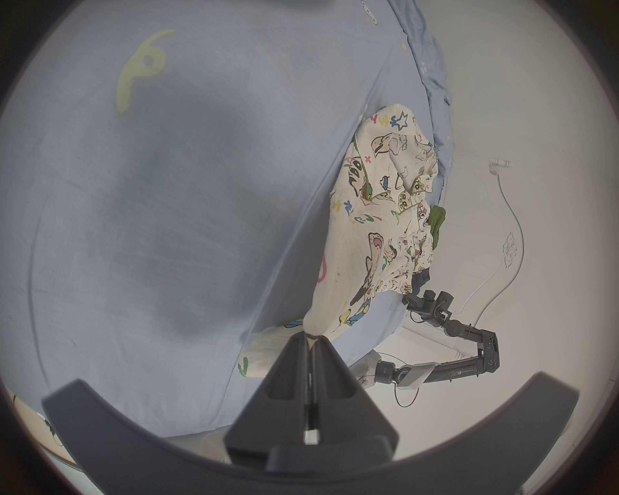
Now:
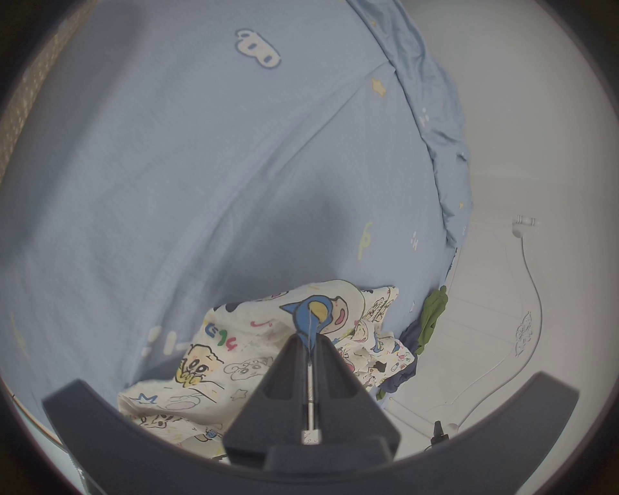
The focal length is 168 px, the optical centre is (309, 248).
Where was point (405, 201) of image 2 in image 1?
[419, 116]
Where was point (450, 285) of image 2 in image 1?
hidden
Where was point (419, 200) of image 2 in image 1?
[424, 122]
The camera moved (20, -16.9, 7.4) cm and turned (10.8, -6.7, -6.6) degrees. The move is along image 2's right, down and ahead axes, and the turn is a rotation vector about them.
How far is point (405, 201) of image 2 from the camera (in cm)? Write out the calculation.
Match in image 1: (419, 116)
Lens distortion: too large to triangulate
Depth ≈ 27.3 cm
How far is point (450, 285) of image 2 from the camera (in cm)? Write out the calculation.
Match in image 1: hidden, so can't triangulate
Depth ≈ 79.3 cm
